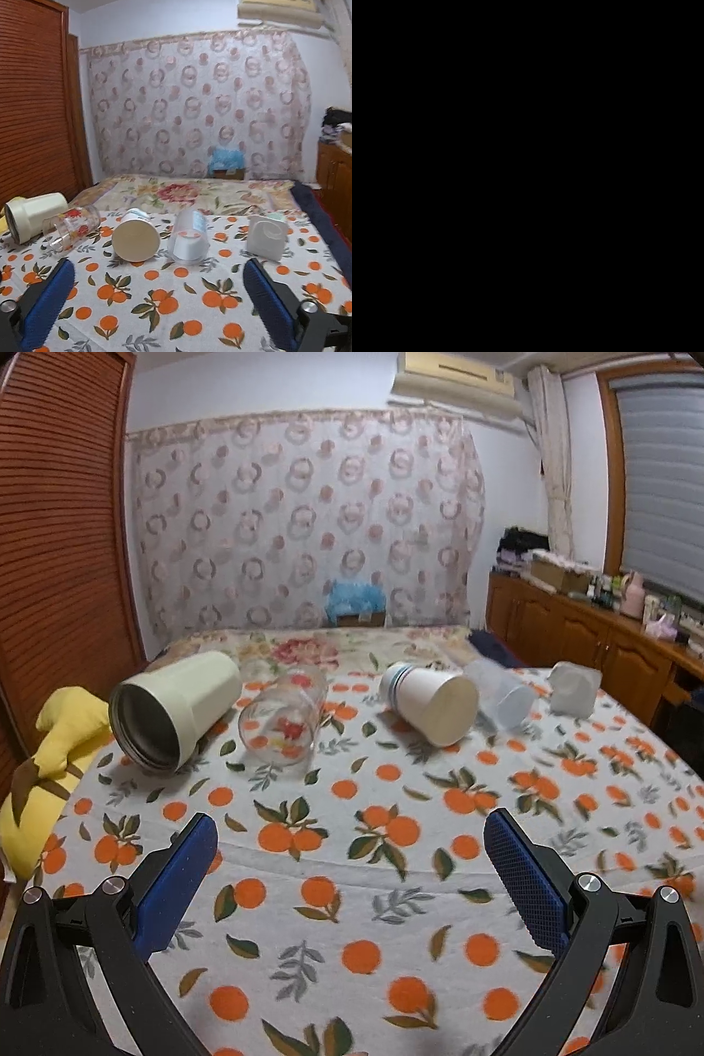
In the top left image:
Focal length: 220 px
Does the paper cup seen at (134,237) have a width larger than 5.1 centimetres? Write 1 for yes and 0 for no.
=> 1
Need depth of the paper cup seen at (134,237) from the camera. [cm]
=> 31.2 centimetres
